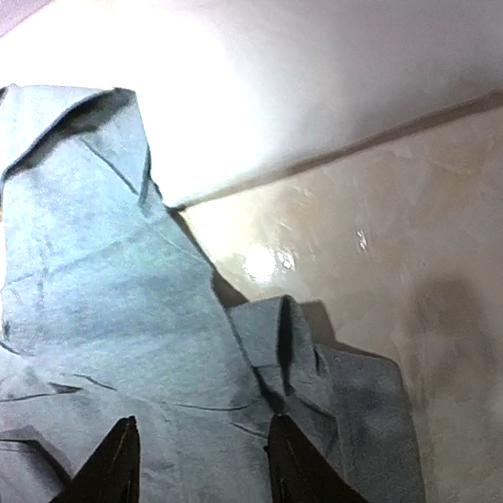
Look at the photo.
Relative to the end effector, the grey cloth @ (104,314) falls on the left.
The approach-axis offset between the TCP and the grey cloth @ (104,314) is 111 millimeters.
